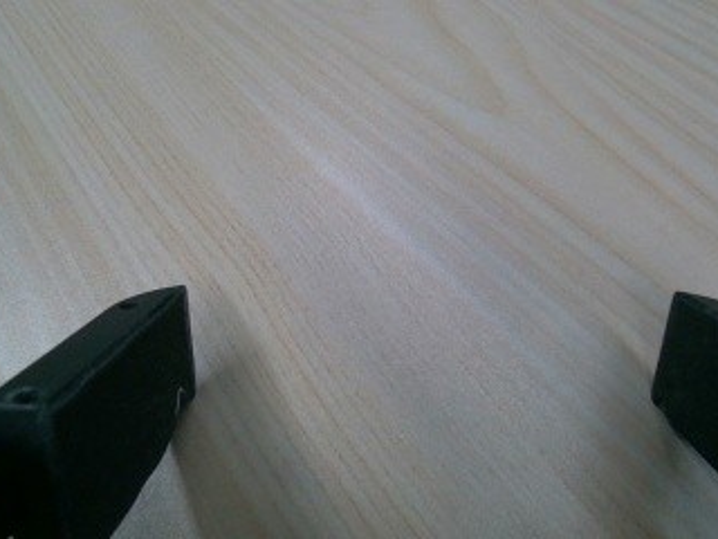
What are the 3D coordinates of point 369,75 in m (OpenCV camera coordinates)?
(0.003, -0.056, 0.140)

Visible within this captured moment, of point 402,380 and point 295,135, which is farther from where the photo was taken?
point 295,135

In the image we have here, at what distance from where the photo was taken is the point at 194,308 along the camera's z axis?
0.11 metres

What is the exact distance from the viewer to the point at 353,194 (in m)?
0.12

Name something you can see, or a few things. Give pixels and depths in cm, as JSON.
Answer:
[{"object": "counter", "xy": [404, 225], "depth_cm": 11.6}]

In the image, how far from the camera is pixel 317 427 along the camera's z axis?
0.10m

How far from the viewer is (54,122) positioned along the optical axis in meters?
0.14

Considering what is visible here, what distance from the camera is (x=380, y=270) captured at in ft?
0.36

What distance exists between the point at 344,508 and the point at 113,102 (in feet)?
0.40

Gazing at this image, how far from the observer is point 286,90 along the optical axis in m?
0.14

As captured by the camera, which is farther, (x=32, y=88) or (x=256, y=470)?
(x=32, y=88)

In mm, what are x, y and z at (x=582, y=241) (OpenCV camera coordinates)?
(52, -7, 113)

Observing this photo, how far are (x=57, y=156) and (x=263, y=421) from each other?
0.299 feet

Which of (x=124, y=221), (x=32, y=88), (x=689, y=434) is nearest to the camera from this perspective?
(x=689, y=434)

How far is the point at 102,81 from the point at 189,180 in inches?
1.89

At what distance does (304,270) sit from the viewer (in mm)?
111

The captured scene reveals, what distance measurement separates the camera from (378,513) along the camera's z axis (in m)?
0.09

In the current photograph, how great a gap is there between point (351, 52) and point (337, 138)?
33 millimetres
